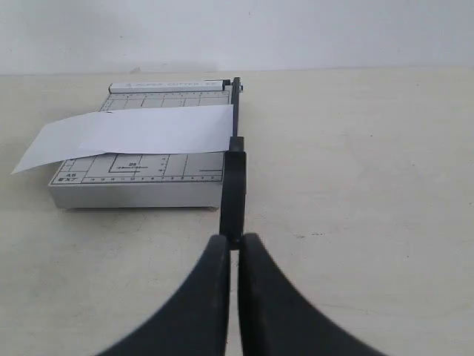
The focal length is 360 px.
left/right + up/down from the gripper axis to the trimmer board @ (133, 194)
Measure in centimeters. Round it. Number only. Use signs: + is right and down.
-10, 9
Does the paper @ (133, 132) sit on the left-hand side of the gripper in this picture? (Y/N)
Y.
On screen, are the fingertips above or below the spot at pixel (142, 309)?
Above.
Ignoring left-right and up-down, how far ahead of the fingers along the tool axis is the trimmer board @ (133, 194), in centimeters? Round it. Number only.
24
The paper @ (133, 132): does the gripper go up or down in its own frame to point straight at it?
down
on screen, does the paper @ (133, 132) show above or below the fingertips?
Above.
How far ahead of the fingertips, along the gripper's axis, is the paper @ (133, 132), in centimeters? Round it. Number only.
32
